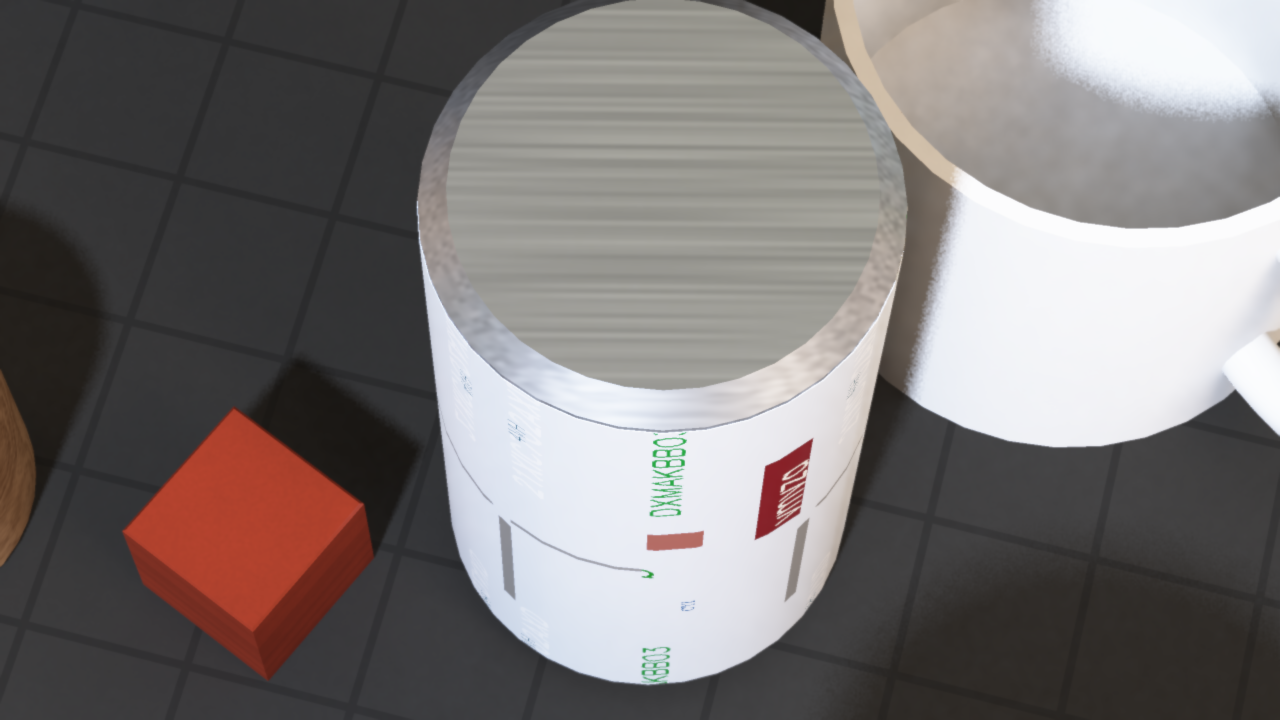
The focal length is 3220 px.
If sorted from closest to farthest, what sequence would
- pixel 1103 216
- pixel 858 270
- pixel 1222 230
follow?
pixel 858 270, pixel 1222 230, pixel 1103 216

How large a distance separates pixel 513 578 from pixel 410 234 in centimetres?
8.5

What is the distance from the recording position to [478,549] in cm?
50.8

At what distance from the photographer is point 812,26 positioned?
22.78 inches

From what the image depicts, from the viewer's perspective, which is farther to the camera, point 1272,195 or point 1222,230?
point 1272,195

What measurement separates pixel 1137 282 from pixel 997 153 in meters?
0.084

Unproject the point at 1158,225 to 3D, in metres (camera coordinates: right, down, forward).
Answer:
(0.090, -0.023, 0.560)

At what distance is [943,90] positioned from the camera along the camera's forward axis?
56.9cm

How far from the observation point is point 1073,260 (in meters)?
0.480

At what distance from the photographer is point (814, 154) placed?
433mm

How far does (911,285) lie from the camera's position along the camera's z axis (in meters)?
0.514

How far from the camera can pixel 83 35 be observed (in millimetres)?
576

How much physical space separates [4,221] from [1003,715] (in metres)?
0.192

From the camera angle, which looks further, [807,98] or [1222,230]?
[1222,230]

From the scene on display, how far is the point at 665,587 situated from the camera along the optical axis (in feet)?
1.576

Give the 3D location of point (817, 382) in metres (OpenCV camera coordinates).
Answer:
(0.023, 0.003, 0.425)
